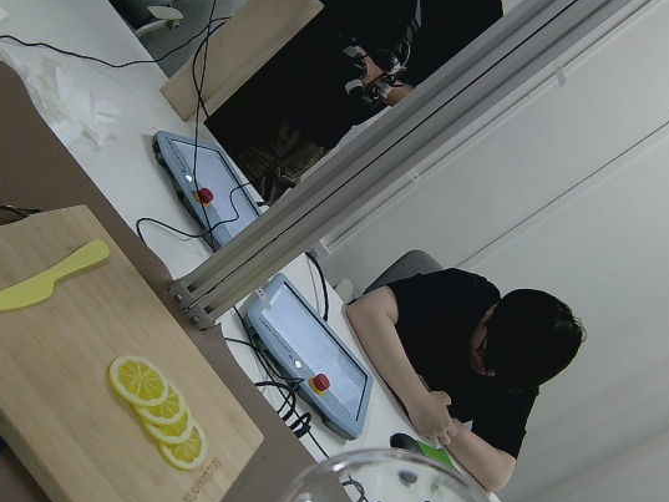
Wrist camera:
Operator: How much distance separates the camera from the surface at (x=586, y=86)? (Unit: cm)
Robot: Around 227.3 cm
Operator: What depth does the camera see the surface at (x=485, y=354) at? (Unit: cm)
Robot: Around 130.5 cm
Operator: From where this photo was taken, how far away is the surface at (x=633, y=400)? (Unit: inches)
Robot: Around 96.0 in
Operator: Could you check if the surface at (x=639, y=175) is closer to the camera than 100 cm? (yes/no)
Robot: No
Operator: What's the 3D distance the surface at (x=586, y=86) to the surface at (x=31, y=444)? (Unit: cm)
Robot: Around 235.0 cm
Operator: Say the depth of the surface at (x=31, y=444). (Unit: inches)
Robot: Around 16.5 in
